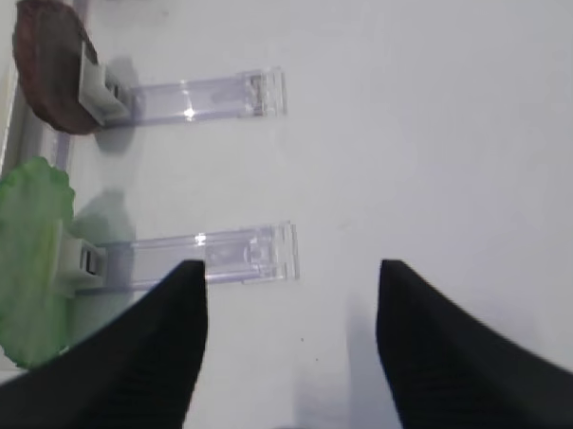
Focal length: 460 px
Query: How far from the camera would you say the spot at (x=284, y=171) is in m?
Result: 0.333
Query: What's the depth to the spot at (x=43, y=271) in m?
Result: 0.266
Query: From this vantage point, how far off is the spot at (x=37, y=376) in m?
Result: 0.069
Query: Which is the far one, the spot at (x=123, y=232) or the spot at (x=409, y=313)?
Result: spot at (x=123, y=232)
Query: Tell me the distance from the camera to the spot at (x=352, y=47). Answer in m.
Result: 0.362
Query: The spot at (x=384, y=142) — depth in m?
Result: 0.334
